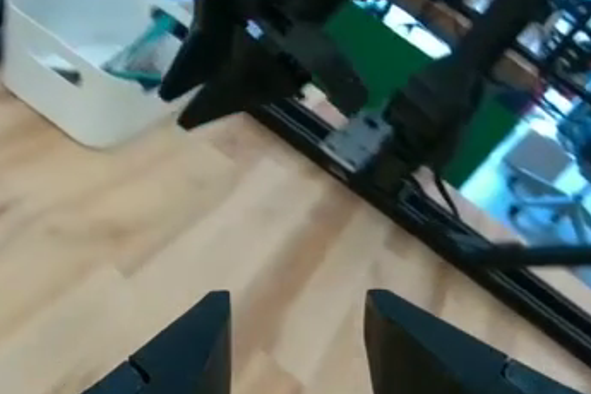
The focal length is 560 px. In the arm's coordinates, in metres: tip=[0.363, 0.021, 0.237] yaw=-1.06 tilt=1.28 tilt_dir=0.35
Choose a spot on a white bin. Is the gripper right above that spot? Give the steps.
White bin: pixel (81, 69)
Where the gripper would land: below the picture
Gap right in the picture: about -0.082 m
Gap up in the picture: about 0.360 m
Picture right, in the arm's axes = (cos(yaw), sin(yaw)) = (cos(-1.06), sin(-1.06)) = (0.489, -0.872)
Picture up, in the arm's axes = (-sin(yaw), cos(yaw)) = (0.872, 0.489)
Move = gap right * picture right + gap up * picture up = -0.082 * (0.489, -0.872) + 0.360 * (0.872, 0.489) = (0.274, 0.248) m
New position = tip + move = (0.363, 0.021) + (0.274, 0.248) = (0.637, 0.269) m
Distance to move = sqrt(0.274^2 + 0.248^2) = 0.370 m
Lined up (within 0.02 m)? 0.370 >= 0.02, so no
